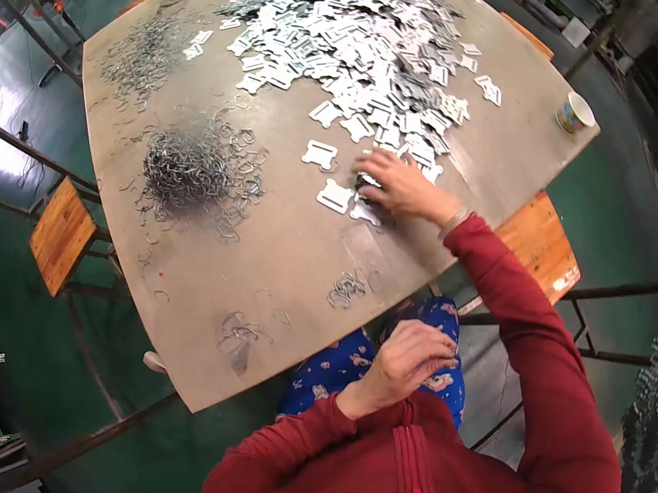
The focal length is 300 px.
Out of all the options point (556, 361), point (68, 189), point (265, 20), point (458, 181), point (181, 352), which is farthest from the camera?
point (68, 189)

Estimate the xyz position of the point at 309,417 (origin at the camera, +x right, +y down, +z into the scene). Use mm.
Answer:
(-22, 218, 329)

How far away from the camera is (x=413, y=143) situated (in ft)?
1.592

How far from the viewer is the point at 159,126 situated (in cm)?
49.5

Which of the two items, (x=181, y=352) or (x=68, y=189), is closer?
(x=181, y=352)

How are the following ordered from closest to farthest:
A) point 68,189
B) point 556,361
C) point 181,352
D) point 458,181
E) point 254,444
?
point 556,361
point 254,444
point 181,352
point 458,181
point 68,189

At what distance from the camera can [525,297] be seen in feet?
0.918

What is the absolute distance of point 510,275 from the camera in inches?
11.69

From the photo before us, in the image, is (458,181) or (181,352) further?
(458,181)

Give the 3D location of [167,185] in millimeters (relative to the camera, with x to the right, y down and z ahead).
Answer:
(-262, -99, 420)

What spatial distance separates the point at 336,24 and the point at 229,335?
636 millimetres

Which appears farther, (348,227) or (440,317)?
(440,317)

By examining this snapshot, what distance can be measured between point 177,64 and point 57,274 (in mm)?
690

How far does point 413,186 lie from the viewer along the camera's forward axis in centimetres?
38.5

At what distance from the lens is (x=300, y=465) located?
0.316m

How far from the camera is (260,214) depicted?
466mm

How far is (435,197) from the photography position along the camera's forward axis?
37.1cm

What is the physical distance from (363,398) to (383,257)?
217mm

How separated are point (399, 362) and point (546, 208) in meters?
0.677

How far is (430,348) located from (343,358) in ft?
1.008

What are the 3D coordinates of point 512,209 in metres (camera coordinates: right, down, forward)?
(0.349, -0.067, 0.475)

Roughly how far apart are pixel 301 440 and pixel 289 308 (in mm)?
199

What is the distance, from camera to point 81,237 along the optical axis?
24.28 inches
